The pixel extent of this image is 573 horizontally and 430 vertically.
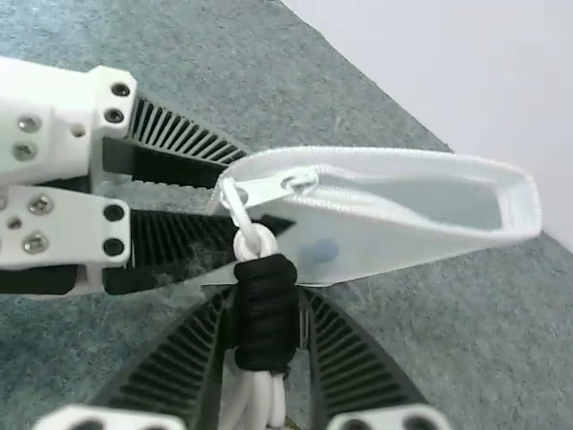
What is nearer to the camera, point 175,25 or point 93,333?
point 93,333

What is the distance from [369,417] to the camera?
0.077 m

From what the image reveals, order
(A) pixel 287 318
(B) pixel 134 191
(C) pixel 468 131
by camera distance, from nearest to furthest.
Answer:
(A) pixel 287 318, (B) pixel 134 191, (C) pixel 468 131

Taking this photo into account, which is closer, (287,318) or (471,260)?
(287,318)

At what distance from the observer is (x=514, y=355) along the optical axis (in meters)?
0.352

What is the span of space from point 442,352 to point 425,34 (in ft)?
1.108

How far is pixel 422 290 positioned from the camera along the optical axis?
14.08 inches

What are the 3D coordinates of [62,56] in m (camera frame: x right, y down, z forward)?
(-0.212, -0.145, 0.368)

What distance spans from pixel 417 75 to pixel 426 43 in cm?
3.5

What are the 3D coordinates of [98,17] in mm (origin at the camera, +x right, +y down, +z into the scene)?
(-196, -199, 405)

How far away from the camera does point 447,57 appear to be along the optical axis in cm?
45.2

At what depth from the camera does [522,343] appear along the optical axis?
0.361m

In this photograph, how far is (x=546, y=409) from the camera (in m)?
0.336

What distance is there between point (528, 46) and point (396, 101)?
145 millimetres

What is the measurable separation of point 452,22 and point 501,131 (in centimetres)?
12.9

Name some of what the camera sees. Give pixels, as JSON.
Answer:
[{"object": "pull cord", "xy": [243, 223]}]

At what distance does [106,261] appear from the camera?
130mm

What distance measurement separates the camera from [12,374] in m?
0.243
